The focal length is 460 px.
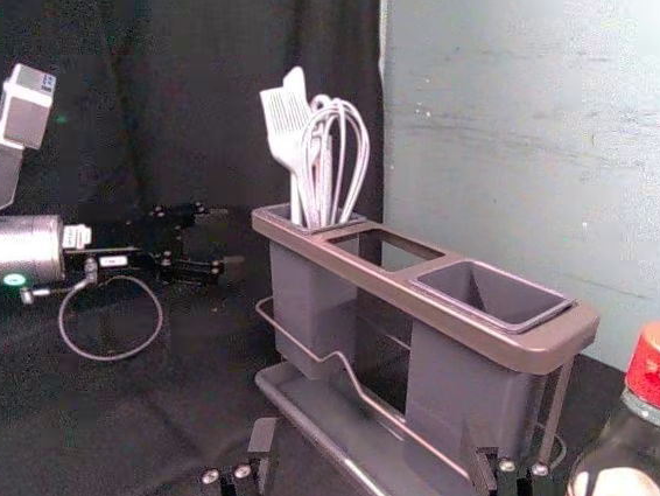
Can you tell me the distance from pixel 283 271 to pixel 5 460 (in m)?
0.248

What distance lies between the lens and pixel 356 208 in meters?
1.010

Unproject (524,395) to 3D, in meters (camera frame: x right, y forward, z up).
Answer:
(0.089, 0.207, -0.068)

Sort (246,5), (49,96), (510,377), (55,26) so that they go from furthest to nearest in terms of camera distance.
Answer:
(246,5) > (55,26) > (49,96) > (510,377)

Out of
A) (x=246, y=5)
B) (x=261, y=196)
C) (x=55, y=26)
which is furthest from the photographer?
(x=261, y=196)

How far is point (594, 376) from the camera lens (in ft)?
1.381

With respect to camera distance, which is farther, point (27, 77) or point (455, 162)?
point (455, 162)

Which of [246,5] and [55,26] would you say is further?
[246,5]

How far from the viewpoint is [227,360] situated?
436mm

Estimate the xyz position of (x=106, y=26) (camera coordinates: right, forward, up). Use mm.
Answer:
(-356, 742, 353)

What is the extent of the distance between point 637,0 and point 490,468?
0.698 m

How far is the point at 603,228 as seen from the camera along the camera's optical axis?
68.8cm

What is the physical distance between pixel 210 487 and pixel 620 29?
74.2 cm

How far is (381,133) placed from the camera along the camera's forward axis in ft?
3.169

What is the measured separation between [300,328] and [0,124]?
0.243 metres

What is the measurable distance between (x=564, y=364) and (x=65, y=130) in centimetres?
80.6

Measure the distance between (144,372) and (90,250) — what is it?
121 mm

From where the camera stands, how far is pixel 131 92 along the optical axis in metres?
0.794

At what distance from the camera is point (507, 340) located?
183 millimetres

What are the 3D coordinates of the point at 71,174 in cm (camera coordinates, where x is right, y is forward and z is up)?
(-43.4, 77.8, 12.3)

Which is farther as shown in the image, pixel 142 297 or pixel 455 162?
pixel 455 162

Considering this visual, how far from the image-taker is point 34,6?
26.77 inches

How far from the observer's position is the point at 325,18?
878 mm
